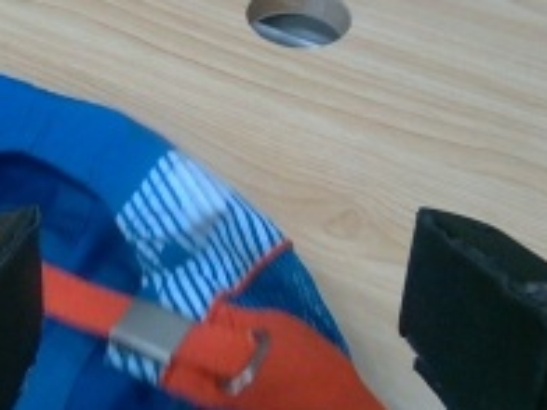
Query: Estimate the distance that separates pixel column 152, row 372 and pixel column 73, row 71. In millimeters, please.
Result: 161 mm.
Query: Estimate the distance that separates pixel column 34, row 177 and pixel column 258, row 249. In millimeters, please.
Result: 77 mm.
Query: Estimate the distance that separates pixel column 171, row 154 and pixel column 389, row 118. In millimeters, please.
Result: 115 mm.
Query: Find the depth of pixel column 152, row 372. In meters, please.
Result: 0.159 m.
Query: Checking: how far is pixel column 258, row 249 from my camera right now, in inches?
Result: 7.0 in.
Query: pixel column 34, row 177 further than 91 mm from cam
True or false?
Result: True.
